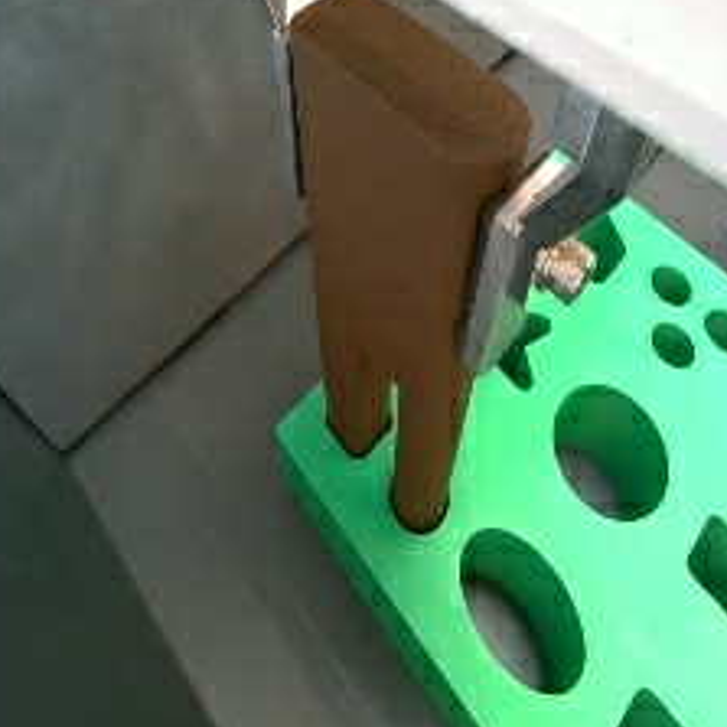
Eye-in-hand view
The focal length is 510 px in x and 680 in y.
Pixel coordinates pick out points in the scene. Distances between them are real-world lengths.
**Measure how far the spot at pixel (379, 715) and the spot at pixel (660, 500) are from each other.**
Roughly 14.7 cm in a straight line.

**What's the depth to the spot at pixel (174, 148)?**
It's roughly 30.4 cm from the lens.

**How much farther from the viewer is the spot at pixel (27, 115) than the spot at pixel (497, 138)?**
About 15.4 cm.

